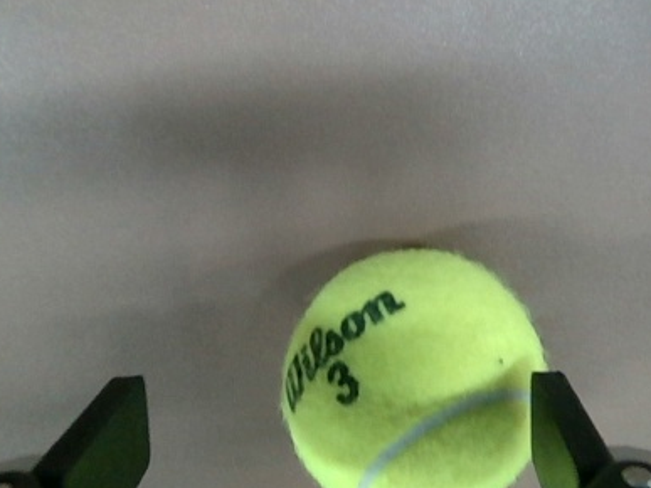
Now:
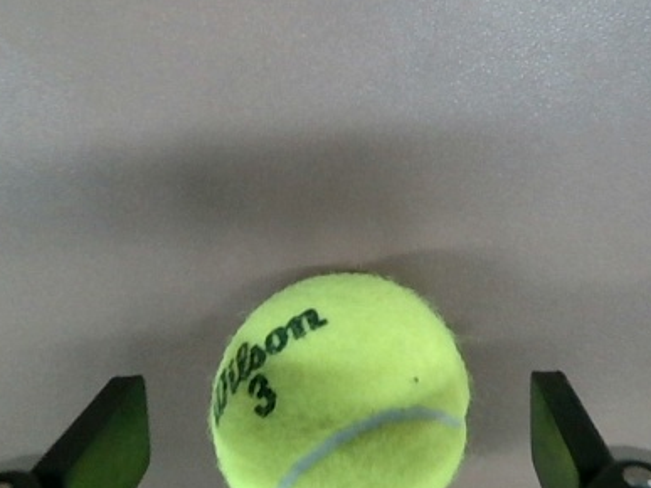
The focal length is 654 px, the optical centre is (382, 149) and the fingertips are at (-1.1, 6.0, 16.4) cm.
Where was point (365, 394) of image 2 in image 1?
[452, 379]
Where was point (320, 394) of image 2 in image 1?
[405, 381]
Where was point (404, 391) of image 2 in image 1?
[490, 373]
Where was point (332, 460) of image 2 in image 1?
[421, 446]
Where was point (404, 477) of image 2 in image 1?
[492, 458]
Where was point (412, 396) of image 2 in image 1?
[498, 377]
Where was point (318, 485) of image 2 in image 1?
[408, 471]
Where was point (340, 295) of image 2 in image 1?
[414, 275]
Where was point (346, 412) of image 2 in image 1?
[434, 397]
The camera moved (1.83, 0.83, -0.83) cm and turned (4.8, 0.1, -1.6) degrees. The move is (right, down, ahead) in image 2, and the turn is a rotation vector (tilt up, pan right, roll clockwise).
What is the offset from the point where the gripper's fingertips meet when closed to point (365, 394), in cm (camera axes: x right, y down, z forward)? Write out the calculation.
In image 1: (452, 379)
Lens distortion: small
Corrected for the turn = (452, 379) rotated by (-4.8, -0.1, 1.6) degrees = (446, 444)
Shift in x = 446 − 365 = 81 px
Pixels from centre = 446 − 382 = 64 px
Depth = (focal length × move right − pixels from centre × move ahead) ÷ shift = (654 × 1.83 − 64 × (-0.83)) ÷ 81 = (1196.82 − (-53.12)) ÷ 81 = 1249.94 ÷ 81 = 15.4 cm
Right of the camera = (x − centre x) × depth ÷ focal length = (365 − 382) × 15.4 ÷ 654 = -0.4 cm
Down from the camera = (y − centre y) × depth ÷ focal length = (394 − 149) × 15.4 ÷ 654 = 5.8 cm
From the fingertips = (right, down, depth) − fingertips = (-0.4, 5.8, 15.4) − (-1.1, 6.0, 16.4) = (0.7, -0.2, -1.0) cm
Between the fingers? yes
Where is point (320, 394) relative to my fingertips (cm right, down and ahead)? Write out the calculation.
In image 1: (405, 381)
Lens distortion: small
Corrected for the turn = (405, 381) rotated by (-4.8, -0.1, 1.6) degrees = (397, 445)
Shift in x = 397 − 320 = 77 px
Pixels from centre = 397 − 382 = 15 px
Depth = (focal length × move right − pixels from centre × move ahead) ÷ shift = (654 × 1.83 − 15 × (-0.83)) ÷ 77 = (1196.82 − (-12.45)) ÷ 77 = 1209.27 ÷ 77 = 15.7 cm
Right of the camera = (x − centre x) × depth ÷ focal length = (320 − 382) × 15.7 ÷ 654 = -1.5 cm
Down from the camera = (y − centre y) × depth ÷ focal length = (394 − 149) × 15.7 ÷ 654 = 5.9 cm
From the fingertips = (right, down, depth) − fingertips = (-1.5, 5.9, 15.7) − (-1.1, 6.0, 16.4) = (-0.4, -0.1, -0.7) cm
Between the fingers? yes
